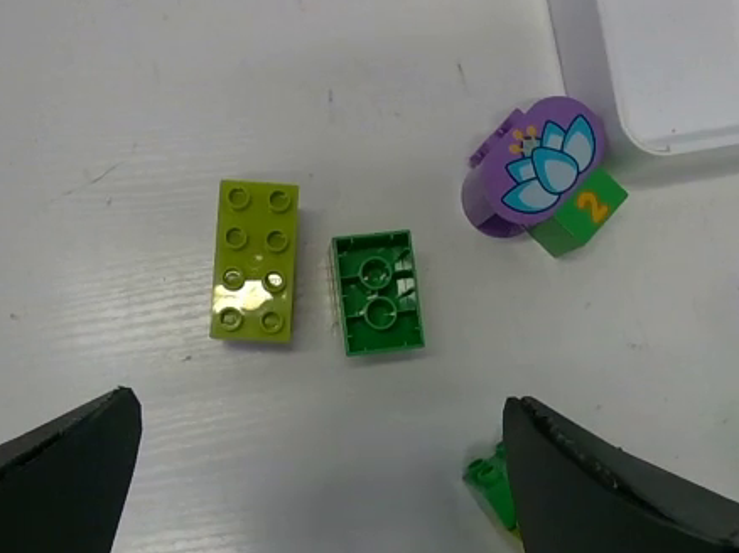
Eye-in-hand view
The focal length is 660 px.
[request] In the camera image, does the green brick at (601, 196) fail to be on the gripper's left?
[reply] yes
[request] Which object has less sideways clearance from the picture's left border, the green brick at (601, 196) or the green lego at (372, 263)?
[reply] the green lego
